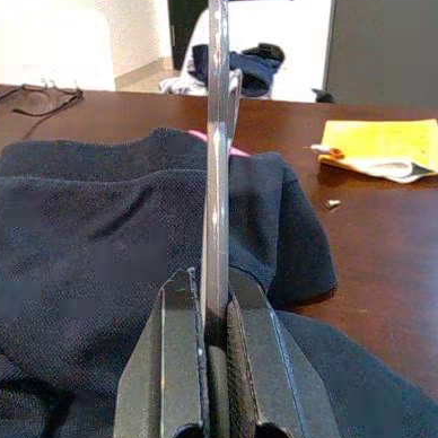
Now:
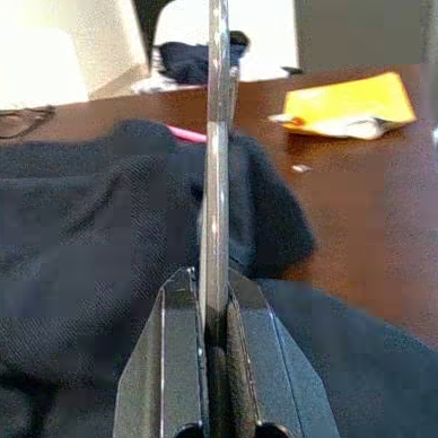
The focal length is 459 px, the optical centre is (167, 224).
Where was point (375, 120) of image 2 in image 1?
[411, 164]
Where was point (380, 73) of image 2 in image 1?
[421, 119]
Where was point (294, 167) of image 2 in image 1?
[328, 200]
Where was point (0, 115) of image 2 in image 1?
[27, 90]
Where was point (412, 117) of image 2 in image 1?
out of view
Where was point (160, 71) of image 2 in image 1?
[190, 72]
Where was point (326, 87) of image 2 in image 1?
[364, 122]
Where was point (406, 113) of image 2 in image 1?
out of view
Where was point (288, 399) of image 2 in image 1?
on the gripper
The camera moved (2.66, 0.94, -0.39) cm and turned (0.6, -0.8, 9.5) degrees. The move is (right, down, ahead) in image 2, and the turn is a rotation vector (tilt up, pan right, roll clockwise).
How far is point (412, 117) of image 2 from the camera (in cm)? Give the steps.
Same point in image 1: out of view, so can't triangulate
Depth ≈ 40.6 cm
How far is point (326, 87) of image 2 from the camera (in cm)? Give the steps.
Same point in image 1: (364, 122)
Lens distortion: small
Corrected for the turn = (364, 122) rotated by (-0.6, 0.8, -9.5) degrees = (352, 95)
Parallax in x = 352 - 326 = 26 px
Pixels from centre = 352 - 167 = 185 px
Depth = (focal length · move right - pixels from centre · move ahead) / parallax = (459 · 2.66 - 185 · (-0.39)) / 26 = (1220.94 - (-72.15)) / 26 = 1293.09 / 26 = 49.7 cm
